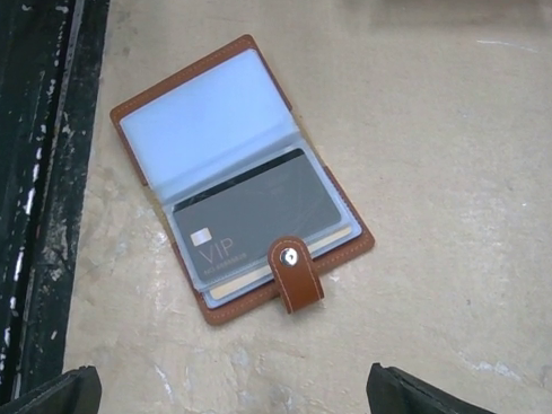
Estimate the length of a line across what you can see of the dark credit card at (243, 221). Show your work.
Physical size: about 8.5 cm
Edge pixels: (187, 247), (323, 185)
Apparent size = sqrt((323 - 187)^2 + (247 - 185)^2) = 149 px
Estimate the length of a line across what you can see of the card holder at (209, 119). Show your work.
Physical size: about 9.9 cm
Edge pixels: (167, 230), (313, 149)
Apparent size = sqrt((313 - 167)^2 + (230 - 149)^2) = 167 px
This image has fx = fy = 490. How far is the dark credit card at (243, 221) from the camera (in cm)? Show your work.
Depth = focal length * physical size / apparent size = 490 * 8.5 / 149 = 28.0 cm
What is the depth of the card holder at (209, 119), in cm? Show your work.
Depth = focal length * physical size / apparent size = 490 * 9.9 / 167 = 29.0 cm
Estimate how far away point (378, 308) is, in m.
0.262
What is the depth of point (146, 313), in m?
0.284
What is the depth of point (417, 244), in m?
0.270
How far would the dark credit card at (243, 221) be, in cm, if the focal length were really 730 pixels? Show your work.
Depth = focal length * physical size / apparent size = 730 * 8.5 / 149 = 41.6 cm
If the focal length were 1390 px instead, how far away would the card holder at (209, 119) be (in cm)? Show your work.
Depth = focal length * physical size / apparent size = 1390 * 9.9 / 167 = 82.4 cm
